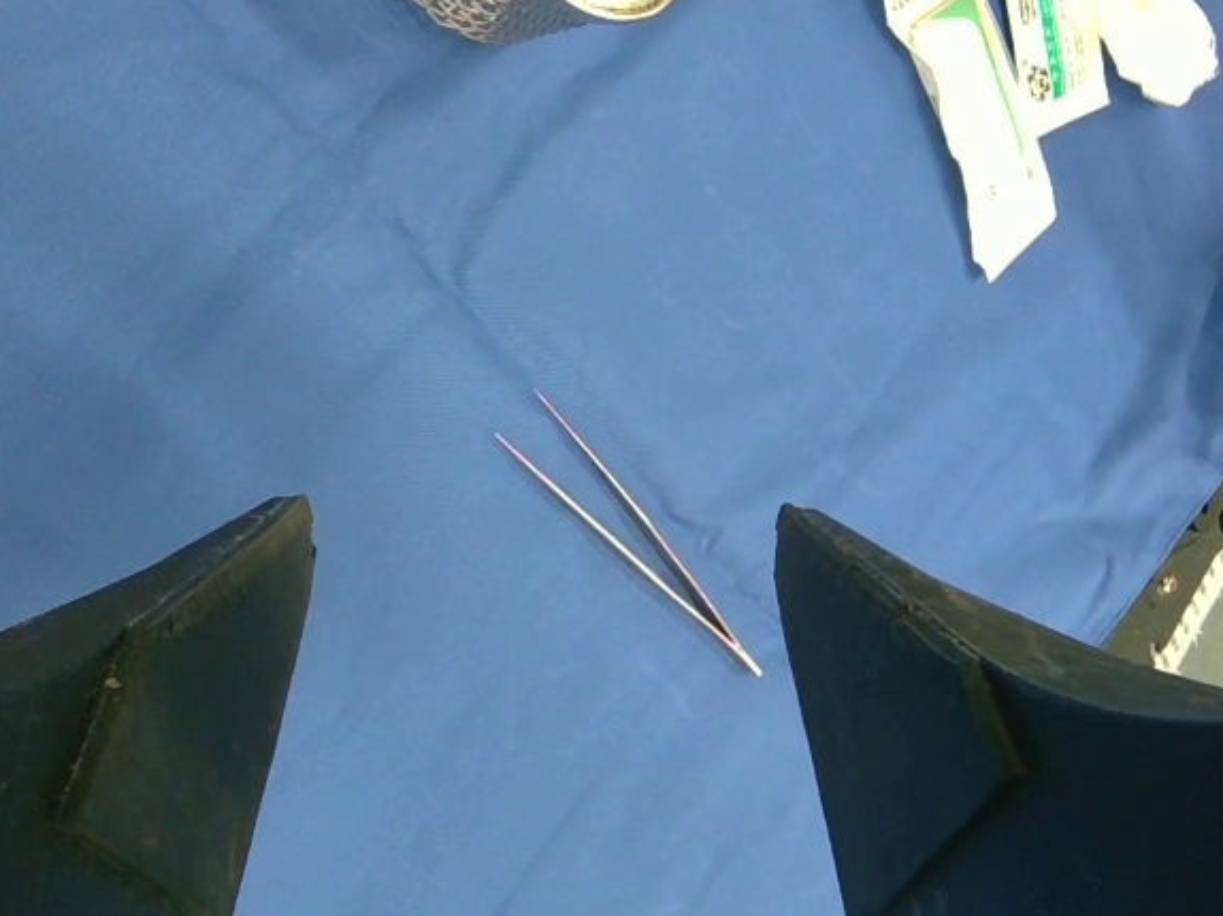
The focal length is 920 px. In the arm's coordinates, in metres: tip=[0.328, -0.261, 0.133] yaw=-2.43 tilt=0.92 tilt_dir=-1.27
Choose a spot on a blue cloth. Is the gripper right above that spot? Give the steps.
Blue cloth: pixel (145, 243)
Where the gripper would land: (351, 456)
Error right in the image ~ -0.049 m
Error up in the image ~ 0.053 m
Image right, in the arm's axes = (cos(yaw), sin(yaw)) = (cos(-2.43), sin(-2.43)) = (-0.757, -0.653)
Image up, in the arm's axes = (-sin(yaw), cos(yaw)) = (0.653, -0.757)
Move = error right * image right + error up * image up = -0.049 * (-0.757, -0.653) + 0.053 * (0.653, -0.757) = (0.072, -0.008) m
Target = tip + move = (0.328, -0.261) + (0.072, -0.008) = (0.400, -0.269) m
Length of the move = sqrt(0.072**2 + (-0.008)**2) = 0.072 m
Lined up (within 0.02 m)? 0.072 >= 0.02, so no
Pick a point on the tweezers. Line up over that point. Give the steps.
Tweezers: pixel (704, 612)
Where the gripper would land: (351, 456)
Error right in the image ~ 0.121 m
Error up in the image ~ -0.060 m
Image right, in the arm's axes = (cos(yaw), sin(yaw)) = (cos(-2.43), sin(-2.43)) = (-0.757, -0.653)
Image up, in the arm's axes = (-sin(yaw), cos(yaw)) = (0.653, -0.757)
Move = error right * image right + error up * image up = 0.121 * (-0.757, -0.653) + (-0.060) * (0.653, -0.757) = (-0.131, -0.034) m
Target = tip + move = (0.328, -0.261) + (-0.131, -0.034) = (0.197, -0.295) m
Length of the move = sqrt((-0.131)**2 + (-0.034)**2) = 0.135 m
Lined up before the move (within 0.02 m)? 0.135 >= 0.02, so no
